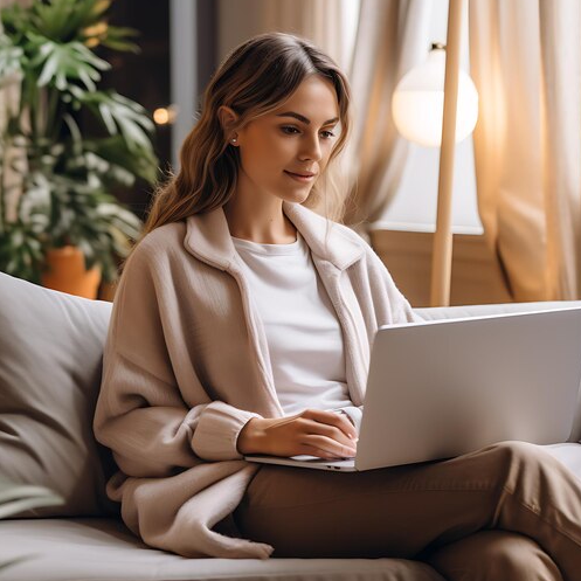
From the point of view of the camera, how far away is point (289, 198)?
1.93 m

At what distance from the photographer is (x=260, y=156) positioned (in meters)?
1.92

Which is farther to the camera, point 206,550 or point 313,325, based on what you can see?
point 313,325

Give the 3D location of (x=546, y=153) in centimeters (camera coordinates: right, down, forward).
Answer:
(71, -38, 305)

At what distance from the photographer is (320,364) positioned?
75.3 inches

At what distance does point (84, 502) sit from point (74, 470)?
0.19 feet

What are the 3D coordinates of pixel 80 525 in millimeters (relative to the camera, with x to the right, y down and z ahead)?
(-347, 388, 1788)

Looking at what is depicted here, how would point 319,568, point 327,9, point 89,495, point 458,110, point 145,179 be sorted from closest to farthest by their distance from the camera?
1. point 319,568
2. point 89,495
3. point 458,110
4. point 327,9
5. point 145,179

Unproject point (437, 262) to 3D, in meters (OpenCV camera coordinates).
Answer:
(0.43, -0.08, 3.22)

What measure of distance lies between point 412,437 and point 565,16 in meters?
1.82

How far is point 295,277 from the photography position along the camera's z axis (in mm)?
1966

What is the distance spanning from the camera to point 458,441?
5.35 feet

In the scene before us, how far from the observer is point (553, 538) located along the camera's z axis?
1.53 metres

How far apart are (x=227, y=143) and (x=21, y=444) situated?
2.11ft

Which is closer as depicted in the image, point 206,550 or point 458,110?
point 206,550

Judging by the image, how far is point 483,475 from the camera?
1563mm

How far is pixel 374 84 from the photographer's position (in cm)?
397

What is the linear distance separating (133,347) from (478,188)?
187cm

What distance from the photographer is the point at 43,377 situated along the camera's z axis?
6.10 ft

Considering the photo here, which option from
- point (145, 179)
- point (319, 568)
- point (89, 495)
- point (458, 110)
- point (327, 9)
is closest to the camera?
point (319, 568)

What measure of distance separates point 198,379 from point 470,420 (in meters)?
0.47

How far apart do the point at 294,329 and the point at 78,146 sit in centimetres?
329

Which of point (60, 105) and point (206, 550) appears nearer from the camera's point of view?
point (206, 550)
